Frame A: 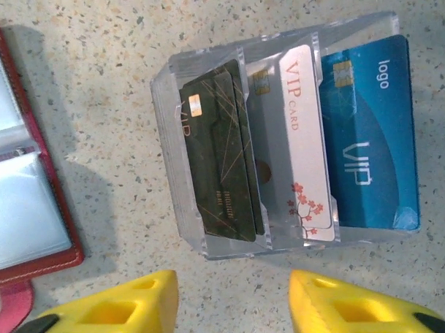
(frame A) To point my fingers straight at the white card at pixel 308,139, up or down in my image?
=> up
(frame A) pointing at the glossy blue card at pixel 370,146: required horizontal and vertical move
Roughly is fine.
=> right 65 mm; up 27 mm
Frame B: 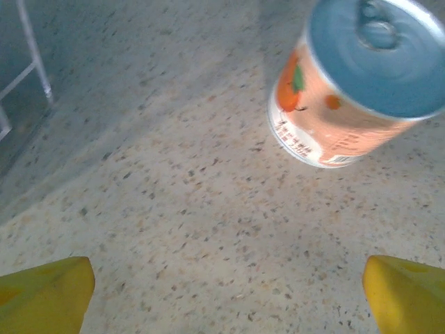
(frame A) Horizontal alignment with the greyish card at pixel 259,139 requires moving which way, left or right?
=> right
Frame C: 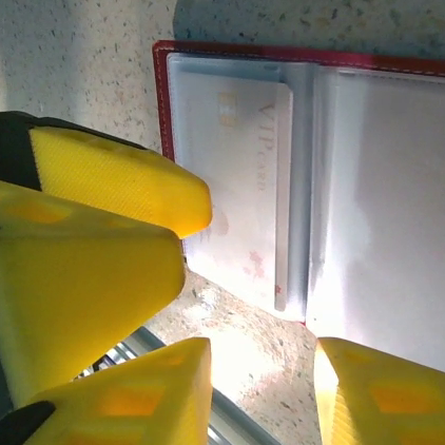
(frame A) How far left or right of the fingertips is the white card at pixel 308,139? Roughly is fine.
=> right 35 mm
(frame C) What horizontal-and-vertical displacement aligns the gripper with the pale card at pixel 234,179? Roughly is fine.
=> left 10 mm; up 13 mm
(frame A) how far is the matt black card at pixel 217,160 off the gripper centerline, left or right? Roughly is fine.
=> left 8 mm
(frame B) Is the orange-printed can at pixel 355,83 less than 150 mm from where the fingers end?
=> yes
